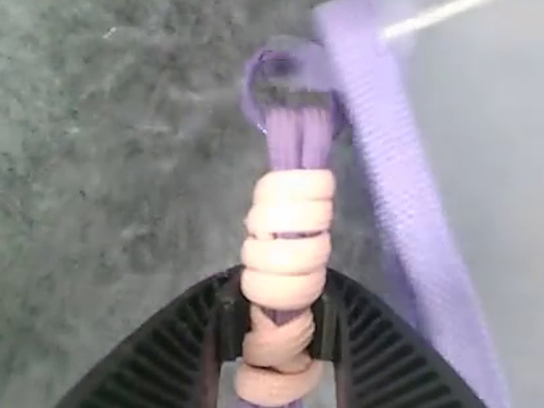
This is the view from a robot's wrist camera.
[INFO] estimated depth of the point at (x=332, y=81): 133 millimeters
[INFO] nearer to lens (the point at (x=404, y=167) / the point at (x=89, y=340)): the point at (x=404, y=167)
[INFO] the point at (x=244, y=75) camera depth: 139 millimeters
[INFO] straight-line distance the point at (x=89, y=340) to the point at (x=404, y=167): 94 millimeters
